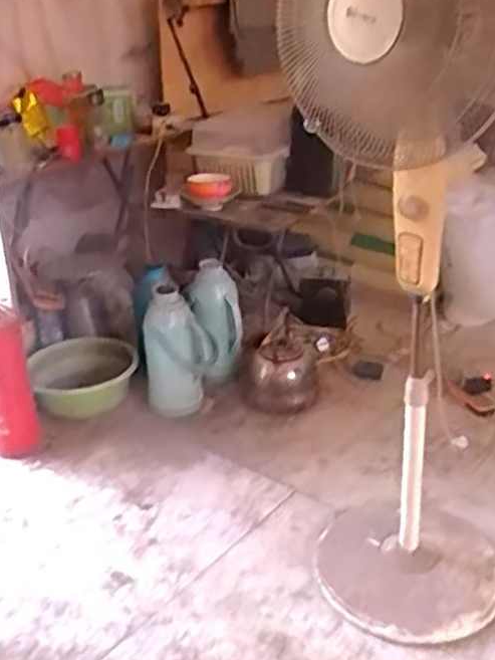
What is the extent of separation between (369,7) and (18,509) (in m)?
1.475

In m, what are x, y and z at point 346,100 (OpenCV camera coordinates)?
(0.175, -0.402, 1.283)

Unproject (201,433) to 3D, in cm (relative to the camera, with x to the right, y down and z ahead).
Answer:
(-13.7, 30.6, 224.7)

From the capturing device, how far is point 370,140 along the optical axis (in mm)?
1218

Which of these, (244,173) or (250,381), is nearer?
(250,381)

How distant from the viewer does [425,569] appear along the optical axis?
1630 millimetres

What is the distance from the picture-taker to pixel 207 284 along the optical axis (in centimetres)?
247.6

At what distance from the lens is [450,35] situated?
3.799ft

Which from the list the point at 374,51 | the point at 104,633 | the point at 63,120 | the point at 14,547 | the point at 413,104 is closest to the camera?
the point at 374,51

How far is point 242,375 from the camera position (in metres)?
2.469

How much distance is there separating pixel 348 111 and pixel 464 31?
236mm

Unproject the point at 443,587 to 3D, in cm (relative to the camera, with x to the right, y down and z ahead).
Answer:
(40.5, 53.0, 157.8)

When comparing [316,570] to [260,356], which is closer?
[316,570]

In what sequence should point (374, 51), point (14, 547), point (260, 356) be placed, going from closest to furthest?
point (374, 51) < point (14, 547) < point (260, 356)

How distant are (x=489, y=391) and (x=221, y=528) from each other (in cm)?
94.4

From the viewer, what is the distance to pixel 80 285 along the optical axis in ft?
8.755

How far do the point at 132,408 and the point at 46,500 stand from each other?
40.9 centimetres

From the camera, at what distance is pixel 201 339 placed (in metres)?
2.276

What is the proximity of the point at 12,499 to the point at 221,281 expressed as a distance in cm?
94.6

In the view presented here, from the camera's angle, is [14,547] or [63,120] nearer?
[14,547]

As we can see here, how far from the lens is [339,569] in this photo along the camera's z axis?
5.782 ft

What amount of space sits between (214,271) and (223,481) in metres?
0.761

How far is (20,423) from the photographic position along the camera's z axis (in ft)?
6.878
